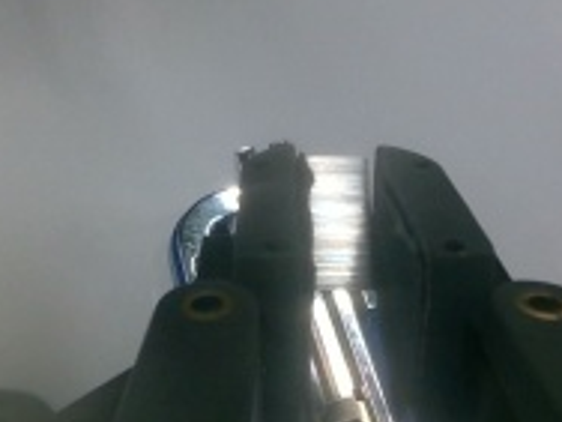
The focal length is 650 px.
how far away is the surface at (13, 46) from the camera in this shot Around 24.1 cm.
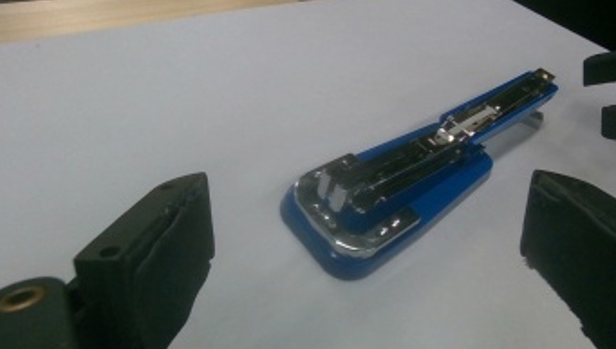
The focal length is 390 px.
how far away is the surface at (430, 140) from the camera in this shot Around 21.2 cm.
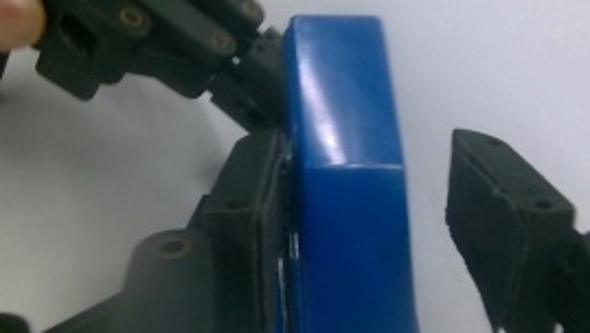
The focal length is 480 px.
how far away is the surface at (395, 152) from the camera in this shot Around 9.1 cm.
